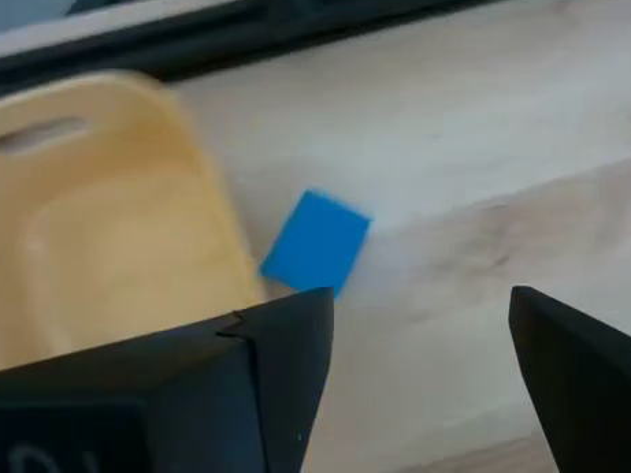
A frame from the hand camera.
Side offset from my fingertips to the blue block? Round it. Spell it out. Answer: left by four centimetres
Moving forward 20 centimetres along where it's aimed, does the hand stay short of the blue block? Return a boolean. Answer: false
